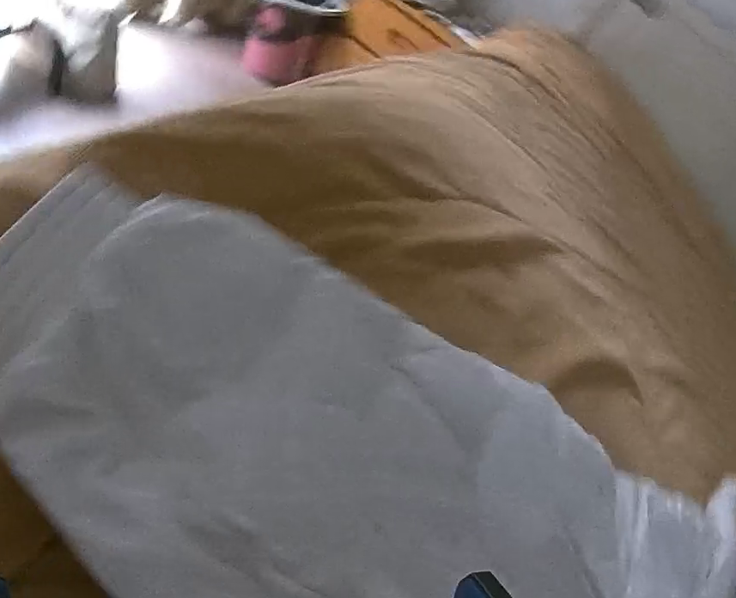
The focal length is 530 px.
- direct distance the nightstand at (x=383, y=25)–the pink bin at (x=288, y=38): 28.0 cm
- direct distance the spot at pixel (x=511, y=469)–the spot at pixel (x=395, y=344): 10.5 cm
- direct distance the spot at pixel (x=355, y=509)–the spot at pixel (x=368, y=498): 1.1 cm
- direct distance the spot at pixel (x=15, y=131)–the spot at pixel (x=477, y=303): 114.4 cm
